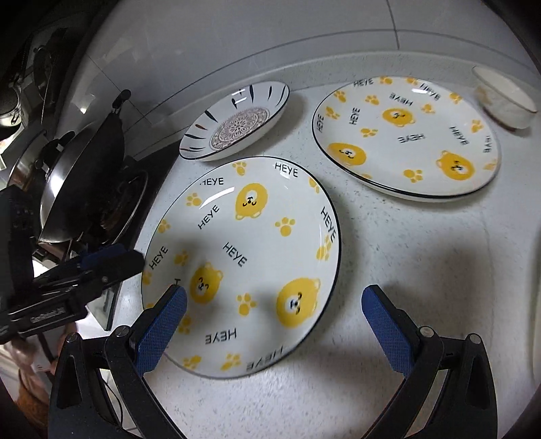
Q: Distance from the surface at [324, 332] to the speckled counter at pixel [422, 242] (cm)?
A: 9.0 cm.
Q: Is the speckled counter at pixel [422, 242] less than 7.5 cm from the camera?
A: Nope.
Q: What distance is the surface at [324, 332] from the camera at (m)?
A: 0.120 m.
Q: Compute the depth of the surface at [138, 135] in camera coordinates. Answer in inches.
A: 18.6 in.
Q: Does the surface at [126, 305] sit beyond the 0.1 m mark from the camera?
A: Yep.
